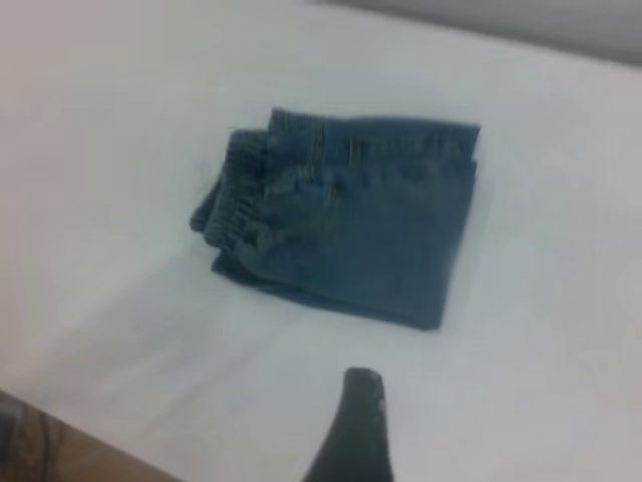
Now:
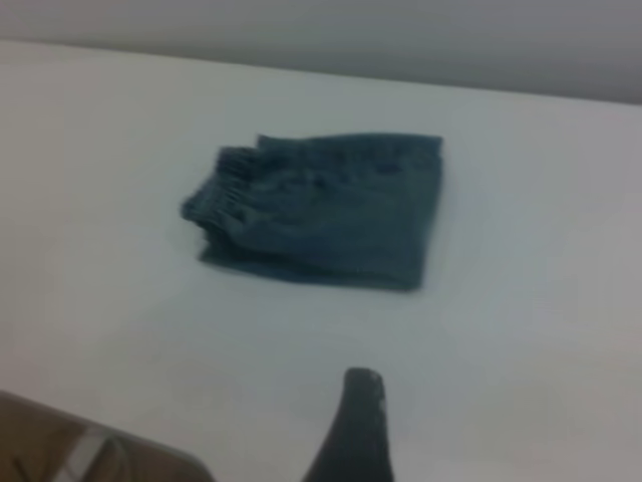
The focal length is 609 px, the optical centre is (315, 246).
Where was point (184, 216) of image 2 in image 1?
[193, 228]
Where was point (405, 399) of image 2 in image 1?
[417, 451]
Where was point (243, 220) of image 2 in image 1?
[255, 244]
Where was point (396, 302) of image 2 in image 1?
[414, 337]
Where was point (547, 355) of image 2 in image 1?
[565, 415]
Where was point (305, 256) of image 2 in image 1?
[320, 282]
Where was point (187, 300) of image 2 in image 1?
[201, 318]
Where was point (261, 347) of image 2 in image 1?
[275, 380]
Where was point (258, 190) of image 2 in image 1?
[272, 194]
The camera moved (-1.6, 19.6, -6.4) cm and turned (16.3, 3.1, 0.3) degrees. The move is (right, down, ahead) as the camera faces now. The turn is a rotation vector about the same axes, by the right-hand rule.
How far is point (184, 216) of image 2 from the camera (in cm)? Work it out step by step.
In image 1: (193, 228)
Lens distortion: small
With the camera's turn undone = (193, 228) rotated by (-16.3, -3.1, -0.3) degrees = (154, 406)
Shift in y = 406 − 216 = 190 px
Pixels from centre = 406 − 246 = 160 px
Depth = (focal length × move down − pixels from centre × move ahead) / shift = (609 × 19.6 − 160 × (-6.4)) / 190 = (11936.4 − (-1024)) / 190 = 12960.4 / 190 = 68.2 cm
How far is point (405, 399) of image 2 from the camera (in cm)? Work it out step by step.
In image 1: (417, 451)
Lens distortion: small
With the camera's turn undone = (417, 451) rotated by (-16.3, -3.1, -0.3) degrees = (398, 667)
Shift in y = 667 − 399 = 268 px
Pixels from centre = 667 − 246 = 421 px
Depth = (focal length × move down − pixels from centre × move ahead) / shift = (609 × 19.6 − 421 × (-6.4)) / 268 = (11936.4 − (-2694.4)) / 268 = 14630.8 / 268 = 54.6 cm
